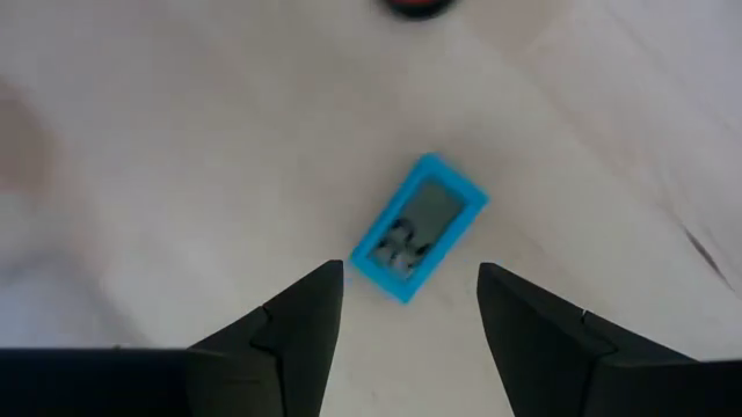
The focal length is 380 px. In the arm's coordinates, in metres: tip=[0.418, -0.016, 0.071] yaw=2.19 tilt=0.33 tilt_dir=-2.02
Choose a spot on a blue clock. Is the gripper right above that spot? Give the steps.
Blue clock: at (419, 227)
Spot straight below the gripper: (419, 245)
Offset right in the picture ≈ -0.001 m
Offset up in the picture ≈ 0.008 m
Picture right, in the arm's axes = (cos(yaw), sin(yaw)) = (cos(2.19), sin(2.19)) = (-0.580, 0.814)
Picture up, in the arm's axes = (-sin(yaw), cos(yaw)) = (-0.814, -0.580)
Move = offset right × picture right + offset up × picture up = -0.001 × (-0.580, 0.814) + 0.008 × (-0.814, -0.580) = (-0.006, -0.005) m
Target = tip + move = (0.418, -0.016) + (-0.006, -0.005) = (0.412, -0.021) m
Length of the move = √((-0.006)² + (-0.005)²) = 0.008 m
Lined up (within 0.02 m)? 0.008 < 0.02, so yes
